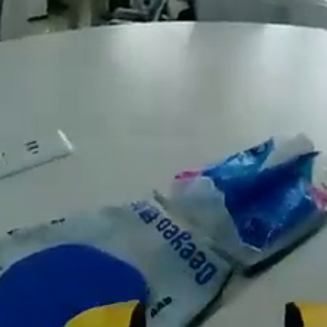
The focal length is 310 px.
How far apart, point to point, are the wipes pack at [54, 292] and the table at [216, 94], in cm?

35.5 centimetres

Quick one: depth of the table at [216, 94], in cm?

44.7 centimetres

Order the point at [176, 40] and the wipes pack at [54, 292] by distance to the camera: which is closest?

the wipes pack at [54, 292]

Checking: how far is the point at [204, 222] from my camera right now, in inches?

9.1 inches

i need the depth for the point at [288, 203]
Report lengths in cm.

23.7 centimetres

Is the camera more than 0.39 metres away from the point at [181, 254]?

no

